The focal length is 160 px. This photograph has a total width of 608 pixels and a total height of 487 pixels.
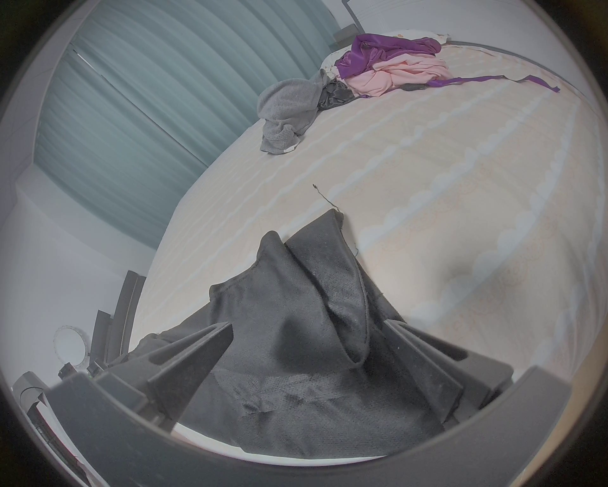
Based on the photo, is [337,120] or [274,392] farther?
[337,120]

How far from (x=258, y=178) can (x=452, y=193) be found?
33.6 centimetres

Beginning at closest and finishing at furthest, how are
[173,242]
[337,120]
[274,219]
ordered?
[274,219] → [337,120] → [173,242]

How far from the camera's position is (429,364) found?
0.05 m

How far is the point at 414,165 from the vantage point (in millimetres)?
144

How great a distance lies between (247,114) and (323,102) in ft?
3.89

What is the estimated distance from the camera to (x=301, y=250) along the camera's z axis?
0.16 m

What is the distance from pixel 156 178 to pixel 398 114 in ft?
6.73

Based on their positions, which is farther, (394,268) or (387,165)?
(387,165)

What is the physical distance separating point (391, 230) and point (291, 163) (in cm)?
23.1

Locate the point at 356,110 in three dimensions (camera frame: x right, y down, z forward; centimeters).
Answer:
(10.7, -26.9, 26.9)

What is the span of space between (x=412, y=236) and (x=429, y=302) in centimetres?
5.4

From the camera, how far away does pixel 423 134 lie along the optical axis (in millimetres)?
153

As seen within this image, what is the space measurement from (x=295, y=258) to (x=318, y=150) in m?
0.20

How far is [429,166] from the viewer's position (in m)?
0.13

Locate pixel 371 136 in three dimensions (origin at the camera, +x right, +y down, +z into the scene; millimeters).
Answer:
(99, -155, 202)

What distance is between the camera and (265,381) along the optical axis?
115mm

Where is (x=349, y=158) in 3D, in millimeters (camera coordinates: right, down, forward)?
(63, -117, 206)

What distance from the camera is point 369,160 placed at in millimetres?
183

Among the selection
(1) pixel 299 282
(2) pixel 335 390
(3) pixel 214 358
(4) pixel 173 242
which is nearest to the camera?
(3) pixel 214 358

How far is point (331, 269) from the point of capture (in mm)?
136

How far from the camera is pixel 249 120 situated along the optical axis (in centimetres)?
116.6
